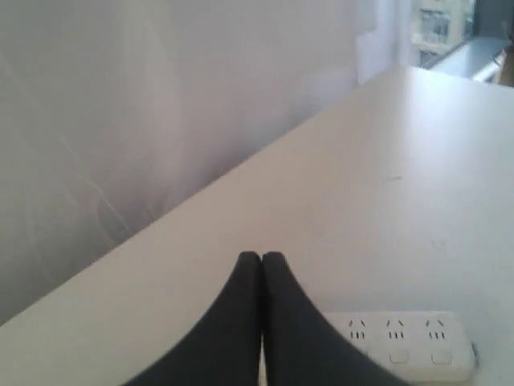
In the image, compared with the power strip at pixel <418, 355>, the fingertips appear higher.
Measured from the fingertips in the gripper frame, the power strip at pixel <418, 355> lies 168 mm to the right, 250 mm down and 224 mm forward.
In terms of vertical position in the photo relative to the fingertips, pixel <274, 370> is further down.
